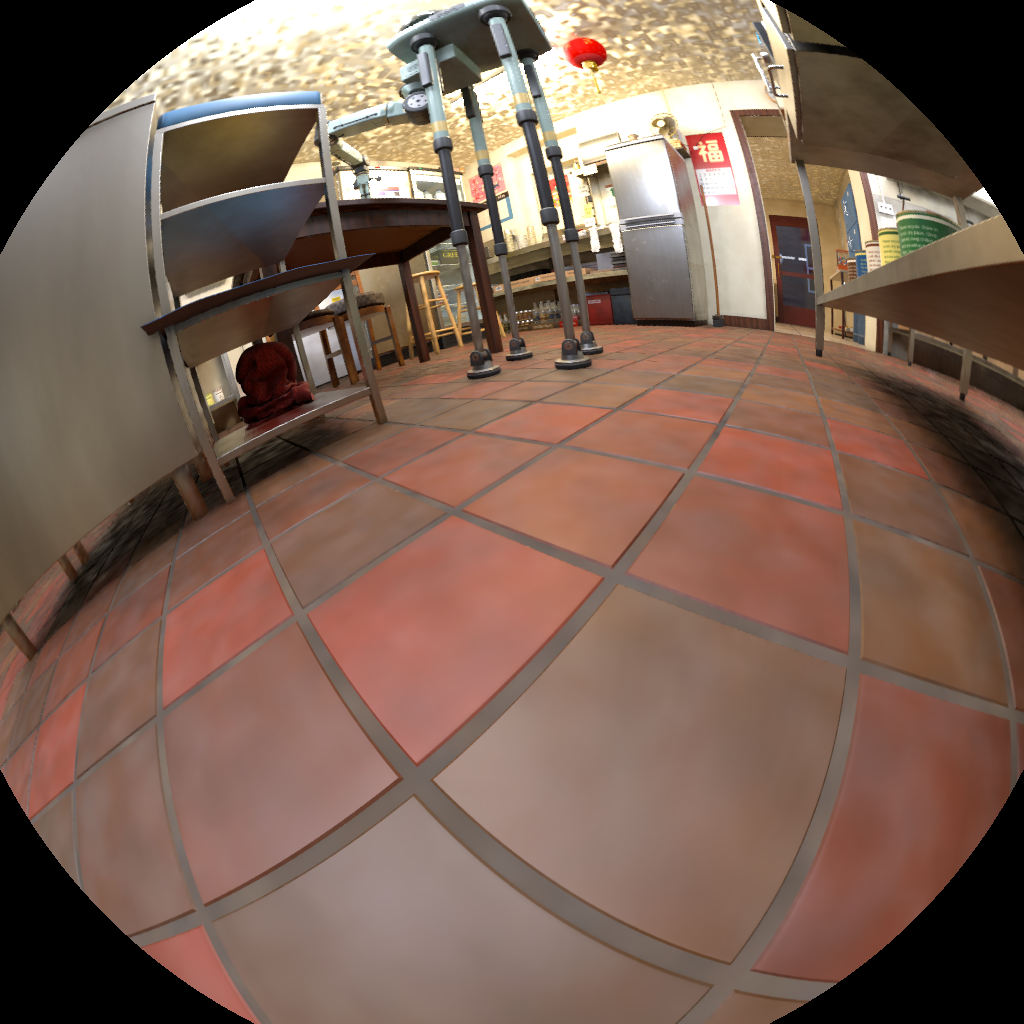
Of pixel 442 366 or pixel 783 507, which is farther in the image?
pixel 442 366

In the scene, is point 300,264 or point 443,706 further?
point 300,264

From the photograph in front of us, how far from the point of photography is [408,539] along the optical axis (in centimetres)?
26.8

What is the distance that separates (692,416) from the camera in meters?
0.404

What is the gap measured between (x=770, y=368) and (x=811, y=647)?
2.847 ft

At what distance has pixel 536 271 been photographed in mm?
3072

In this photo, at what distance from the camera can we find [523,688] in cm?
14.5

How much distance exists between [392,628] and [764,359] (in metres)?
1.153

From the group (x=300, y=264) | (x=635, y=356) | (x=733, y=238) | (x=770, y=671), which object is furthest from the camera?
(x=733, y=238)

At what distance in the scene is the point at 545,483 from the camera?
0.307 metres

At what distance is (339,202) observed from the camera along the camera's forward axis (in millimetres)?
723

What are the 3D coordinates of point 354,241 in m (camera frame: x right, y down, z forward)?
(-0.724, -1.243, 1.127)

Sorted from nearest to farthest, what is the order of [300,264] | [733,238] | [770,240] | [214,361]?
[300,264] → [733,238] → [214,361] → [770,240]

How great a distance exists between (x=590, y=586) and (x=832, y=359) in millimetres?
1544

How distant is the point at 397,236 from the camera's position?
4.101ft

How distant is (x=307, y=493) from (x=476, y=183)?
188.83 inches

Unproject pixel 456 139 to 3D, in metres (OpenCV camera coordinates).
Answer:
(-0.595, -3.996, 2.105)

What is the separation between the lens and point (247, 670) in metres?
0.163

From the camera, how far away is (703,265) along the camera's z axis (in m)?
2.046

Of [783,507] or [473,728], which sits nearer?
[473,728]

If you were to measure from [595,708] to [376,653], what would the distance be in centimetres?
12.0

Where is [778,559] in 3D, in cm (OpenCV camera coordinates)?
(16.9, 3.0, 17.3)
